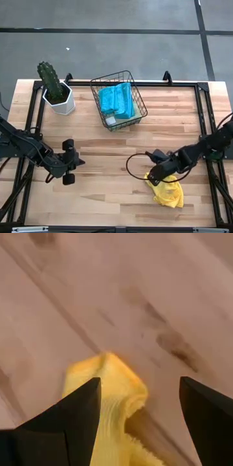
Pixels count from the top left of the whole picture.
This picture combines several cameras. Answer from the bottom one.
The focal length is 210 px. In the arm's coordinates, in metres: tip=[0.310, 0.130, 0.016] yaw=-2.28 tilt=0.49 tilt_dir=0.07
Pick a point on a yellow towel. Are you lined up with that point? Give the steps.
Yellow towel: at (113, 404)
Going straight down, the gripper lands at: (153, 379)
Offset right in the picture ≈ -0.024 m
Offset up in the picture ≈ -0.017 m
Picture right, in the arm's axes = (cos(yaw), sin(yaw)) = (cos(-2.28), sin(-2.28)) = (-0.651, -0.759)
Picture up, in the arm's axes = (-sin(yaw), cos(yaw)) = (0.759, -0.651)
Move = offset right * picture right + offset up * picture up = -0.024 * (-0.651, -0.759) + (-0.017) * (0.759, -0.651) = (0.003, 0.029) m
Target = tip + move = (0.310, 0.130) + (0.003, 0.029) = (0.313, 0.159) m
Length of the move = sqrt(0.003^2 + 0.029^2) = 0.029 m
Lined up (within 0.02 m)? 0.029 >= 0.02, so no
